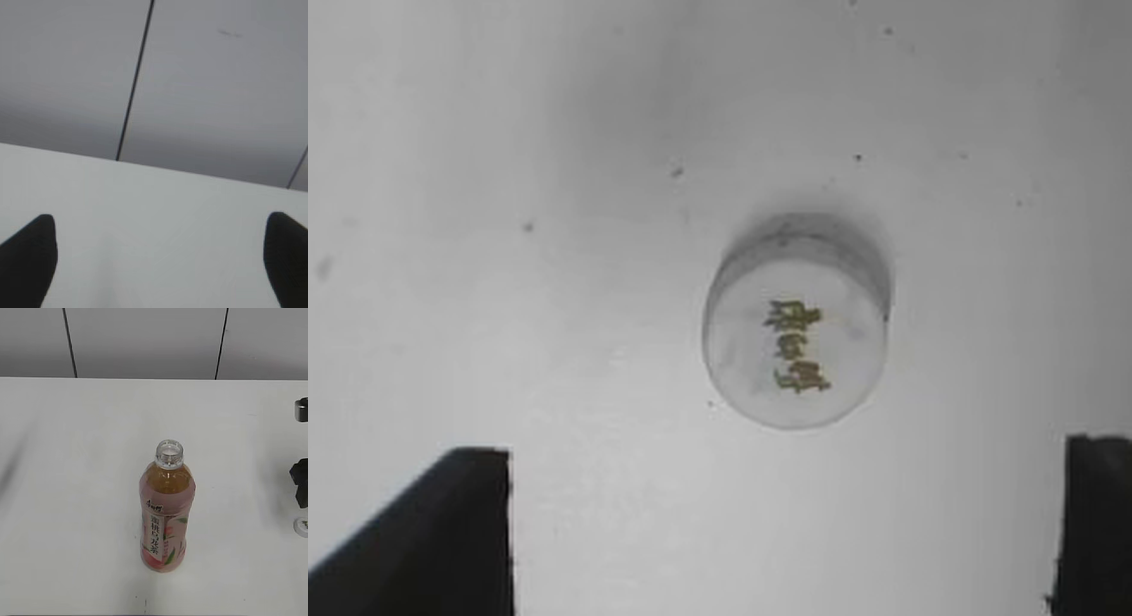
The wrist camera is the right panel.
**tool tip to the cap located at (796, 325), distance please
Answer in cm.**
about 6.0 centimetres

